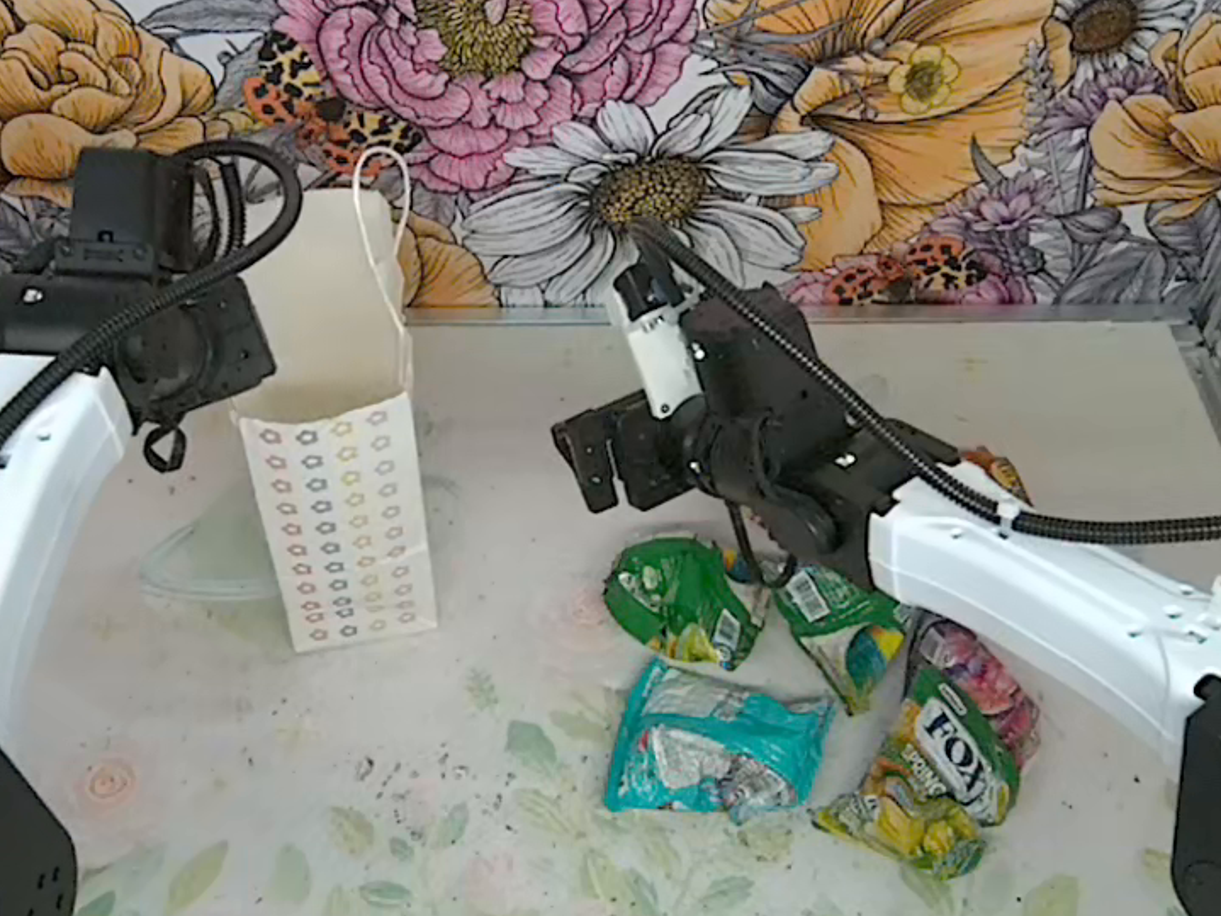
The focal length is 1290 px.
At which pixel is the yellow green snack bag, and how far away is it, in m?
(962, 738), 0.850 m
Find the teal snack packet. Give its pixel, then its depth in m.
(686, 741), 0.900 m
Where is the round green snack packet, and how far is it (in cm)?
(671, 592), 97.1 cm
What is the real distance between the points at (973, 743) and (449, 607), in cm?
40.8
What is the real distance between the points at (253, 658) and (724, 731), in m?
0.37
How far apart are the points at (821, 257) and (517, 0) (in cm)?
39.7
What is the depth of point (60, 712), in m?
0.98
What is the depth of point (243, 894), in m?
0.88
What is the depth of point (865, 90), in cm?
109.0
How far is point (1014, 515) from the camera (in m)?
0.58
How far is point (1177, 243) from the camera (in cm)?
122.4
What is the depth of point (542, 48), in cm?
105.4
